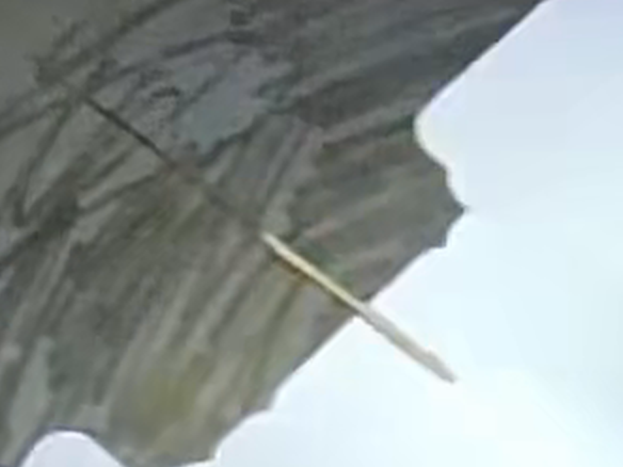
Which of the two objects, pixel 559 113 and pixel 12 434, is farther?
pixel 559 113

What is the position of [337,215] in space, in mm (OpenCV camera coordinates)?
(15, -11, 785)

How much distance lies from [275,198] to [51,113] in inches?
5.99

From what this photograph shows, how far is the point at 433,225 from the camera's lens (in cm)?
78.8

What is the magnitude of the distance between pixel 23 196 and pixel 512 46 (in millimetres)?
324

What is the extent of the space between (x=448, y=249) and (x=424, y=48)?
5.70 inches

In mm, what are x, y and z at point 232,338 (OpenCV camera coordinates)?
(-45, 60, 751)

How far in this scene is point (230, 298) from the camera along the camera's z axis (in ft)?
2.50

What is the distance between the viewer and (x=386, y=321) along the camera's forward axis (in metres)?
0.75

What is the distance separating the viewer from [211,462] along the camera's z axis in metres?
0.71

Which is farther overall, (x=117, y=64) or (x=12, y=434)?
(x=117, y=64)

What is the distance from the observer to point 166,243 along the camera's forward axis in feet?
2.54

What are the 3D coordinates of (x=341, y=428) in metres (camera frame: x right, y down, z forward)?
(0.016, 0.108, 0.741)

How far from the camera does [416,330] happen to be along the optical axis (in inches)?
29.75

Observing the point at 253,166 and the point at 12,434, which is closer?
the point at 12,434

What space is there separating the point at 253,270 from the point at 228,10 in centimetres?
18.9

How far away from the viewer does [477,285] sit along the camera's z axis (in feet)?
2.54

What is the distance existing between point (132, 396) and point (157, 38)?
0.787 ft

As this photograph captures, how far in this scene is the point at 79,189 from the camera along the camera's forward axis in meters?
0.79

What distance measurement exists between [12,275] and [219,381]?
13.9 cm

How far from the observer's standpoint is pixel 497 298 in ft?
2.54
